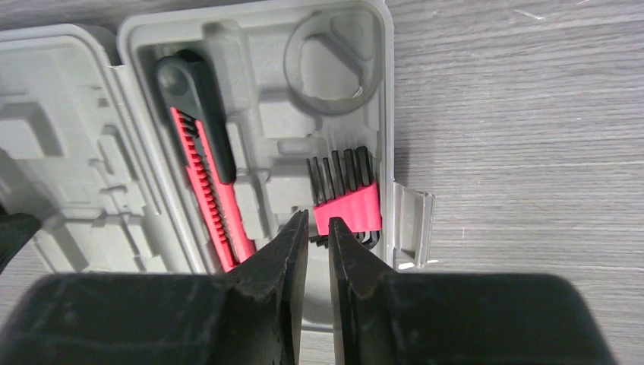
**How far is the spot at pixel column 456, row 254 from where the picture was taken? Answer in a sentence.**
In camera coordinates, the spot at pixel column 456, row 254 has a depth of 20.3 centimetres.

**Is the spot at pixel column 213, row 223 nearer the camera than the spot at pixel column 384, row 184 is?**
nope

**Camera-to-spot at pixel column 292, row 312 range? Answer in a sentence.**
The spot at pixel column 292, row 312 sits 8.2 centimetres from the camera.

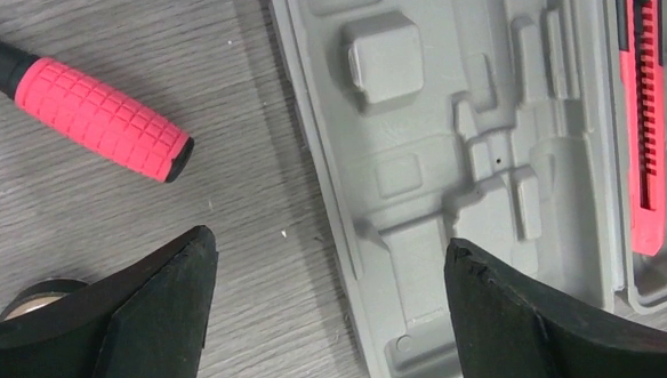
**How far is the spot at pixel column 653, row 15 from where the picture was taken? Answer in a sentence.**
In camera coordinates, the spot at pixel column 653, row 15 has a depth of 20.4 centimetres.

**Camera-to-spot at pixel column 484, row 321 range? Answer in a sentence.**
The spot at pixel column 484, row 321 sits 10.7 centimetres from the camera.

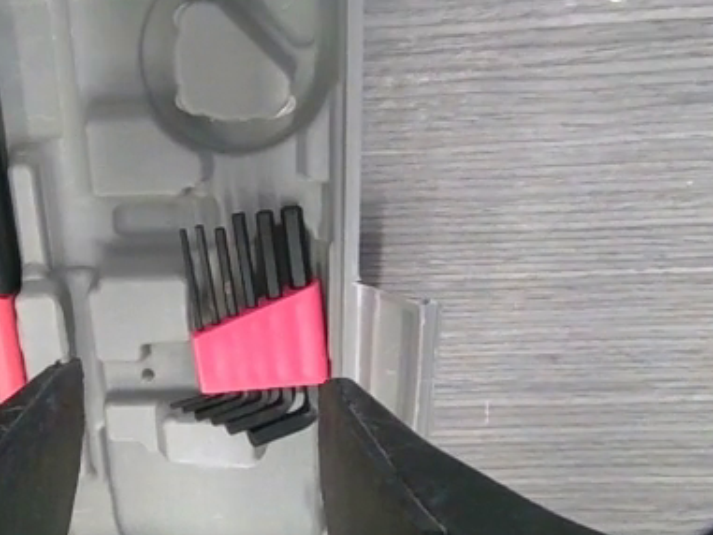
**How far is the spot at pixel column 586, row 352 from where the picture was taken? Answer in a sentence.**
In camera coordinates, the spot at pixel column 586, row 352 has a depth of 24.0 centimetres.

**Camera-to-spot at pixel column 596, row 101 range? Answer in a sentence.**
The spot at pixel column 596, row 101 sits 21.3 centimetres from the camera.

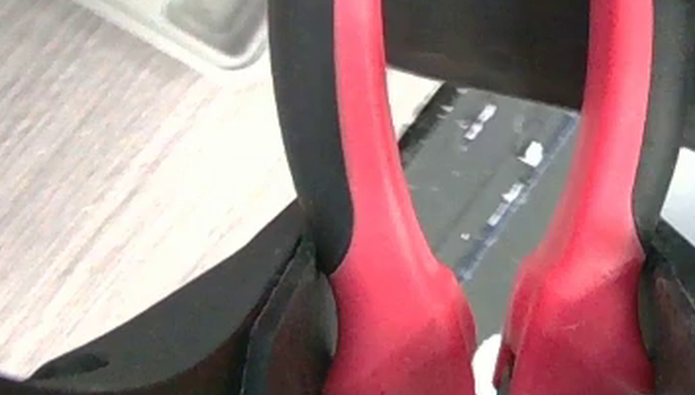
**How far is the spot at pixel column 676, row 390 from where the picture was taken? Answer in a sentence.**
In camera coordinates, the spot at pixel column 676, row 390 has a depth of 9.6 centimetres.

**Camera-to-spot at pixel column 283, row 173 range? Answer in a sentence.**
The spot at pixel column 283, row 173 sits 34.4 centimetres from the camera.

